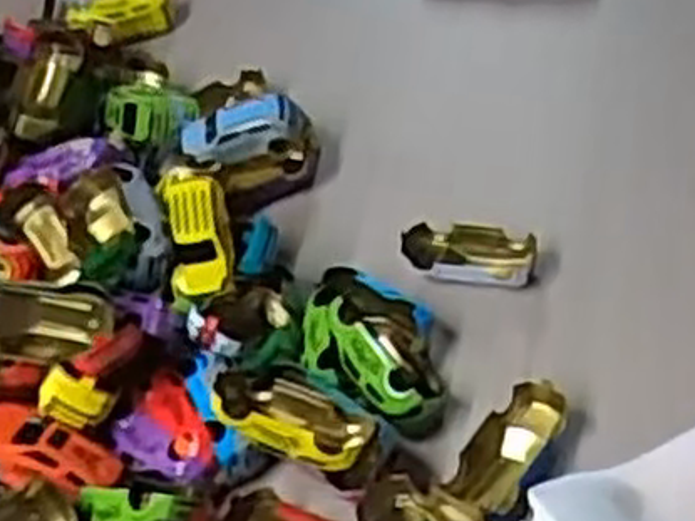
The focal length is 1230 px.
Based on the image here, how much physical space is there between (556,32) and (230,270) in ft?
0.99

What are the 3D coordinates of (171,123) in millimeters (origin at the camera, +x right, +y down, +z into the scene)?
(-93, -75, 686)

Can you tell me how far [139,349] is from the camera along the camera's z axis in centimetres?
52.7

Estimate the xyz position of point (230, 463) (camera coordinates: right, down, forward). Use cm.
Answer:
(-4.6, 8.2, 52.4)

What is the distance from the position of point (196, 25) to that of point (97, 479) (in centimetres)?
35.8

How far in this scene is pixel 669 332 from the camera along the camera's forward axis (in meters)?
0.56

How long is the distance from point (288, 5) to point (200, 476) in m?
0.39

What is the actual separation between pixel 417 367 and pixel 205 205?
0.415ft

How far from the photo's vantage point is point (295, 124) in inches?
26.05

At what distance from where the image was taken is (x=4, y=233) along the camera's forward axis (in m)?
0.62

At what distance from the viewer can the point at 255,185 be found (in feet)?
2.14

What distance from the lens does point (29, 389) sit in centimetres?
54.6

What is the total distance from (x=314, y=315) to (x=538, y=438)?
12.0cm

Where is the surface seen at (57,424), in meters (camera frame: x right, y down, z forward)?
(-0.113, 0.065, 0.528)

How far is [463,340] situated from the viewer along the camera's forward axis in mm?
561

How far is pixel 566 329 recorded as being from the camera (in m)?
0.56

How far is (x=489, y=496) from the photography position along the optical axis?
507 millimetres
